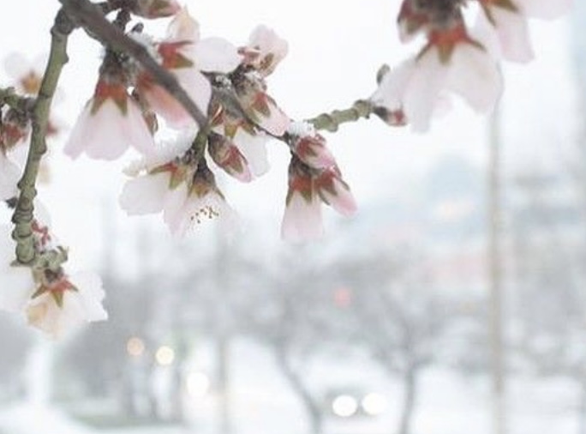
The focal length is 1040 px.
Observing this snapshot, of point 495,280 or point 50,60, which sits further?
point 495,280

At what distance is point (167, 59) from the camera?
930 mm

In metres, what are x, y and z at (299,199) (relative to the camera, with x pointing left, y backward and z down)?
(-0.01, -1.12, -0.02)

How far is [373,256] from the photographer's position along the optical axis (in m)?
20.5

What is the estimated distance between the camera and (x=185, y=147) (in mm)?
1090

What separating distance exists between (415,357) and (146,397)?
12352 mm

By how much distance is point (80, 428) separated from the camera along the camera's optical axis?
24.0 m

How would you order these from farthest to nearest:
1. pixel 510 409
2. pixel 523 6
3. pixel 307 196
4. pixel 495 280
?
1. pixel 510 409
2. pixel 495 280
3. pixel 307 196
4. pixel 523 6

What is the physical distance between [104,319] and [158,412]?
27852 millimetres

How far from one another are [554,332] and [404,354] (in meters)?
11.1

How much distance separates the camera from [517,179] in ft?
70.0

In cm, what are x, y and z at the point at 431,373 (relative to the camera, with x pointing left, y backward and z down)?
(-483, -3605, 546)

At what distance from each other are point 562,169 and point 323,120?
1572 centimetres

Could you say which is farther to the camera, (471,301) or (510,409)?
(471,301)

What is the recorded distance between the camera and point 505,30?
0.82m

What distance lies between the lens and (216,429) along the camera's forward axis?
2282 centimetres

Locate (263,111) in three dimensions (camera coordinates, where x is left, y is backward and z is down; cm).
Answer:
(3, -107, -11)

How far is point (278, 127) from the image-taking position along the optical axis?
3.53 feet

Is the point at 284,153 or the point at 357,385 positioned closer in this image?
the point at 284,153

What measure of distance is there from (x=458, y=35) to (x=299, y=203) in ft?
1.16

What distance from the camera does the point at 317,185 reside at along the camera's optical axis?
1.11 m

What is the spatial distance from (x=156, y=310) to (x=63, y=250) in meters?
30.2

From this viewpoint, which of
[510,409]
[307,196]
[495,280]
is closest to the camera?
[307,196]
